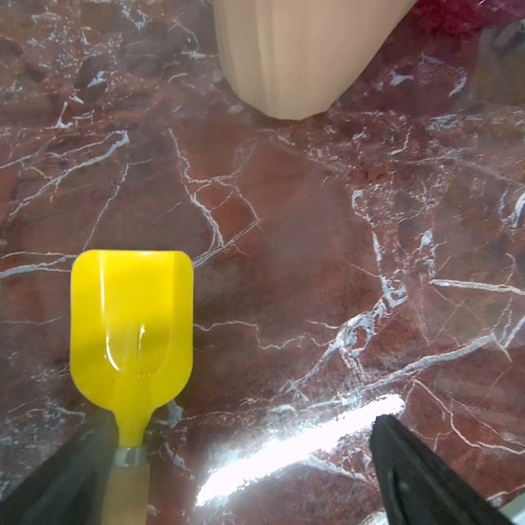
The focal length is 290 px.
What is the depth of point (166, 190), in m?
0.211
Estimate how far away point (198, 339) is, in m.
0.190
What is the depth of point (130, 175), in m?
0.210
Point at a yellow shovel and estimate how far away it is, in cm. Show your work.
Pixel: (132, 288)
Edge pixels: (77, 387), (182, 388)
Span in the image = √((182 − 77)² + (388 − 387)²) = 105 px
Actual span ≈ 5.7 cm
Distance from the camera = focal length × actual span ÷ span in the image = 290 × 5.7 ÷ 105 = 15.7 cm
